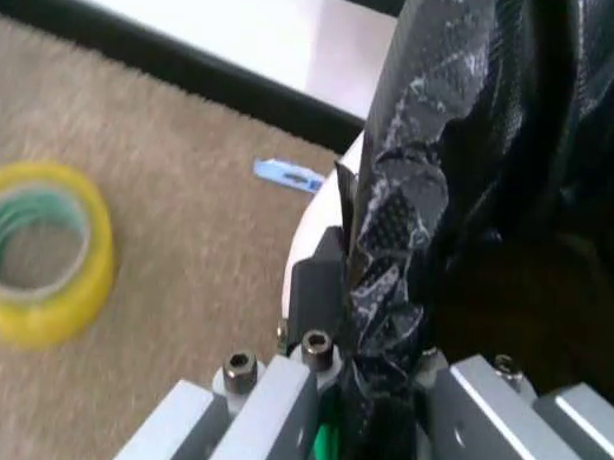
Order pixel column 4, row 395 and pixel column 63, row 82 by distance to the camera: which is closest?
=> pixel column 4, row 395
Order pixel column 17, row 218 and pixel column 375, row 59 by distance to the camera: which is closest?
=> pixel column 17, row 218
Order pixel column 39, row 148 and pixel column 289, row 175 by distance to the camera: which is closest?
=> pixel column 39, row 148
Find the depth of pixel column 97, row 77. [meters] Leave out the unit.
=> 0.452
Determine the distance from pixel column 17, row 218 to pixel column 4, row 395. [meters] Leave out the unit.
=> 0.119
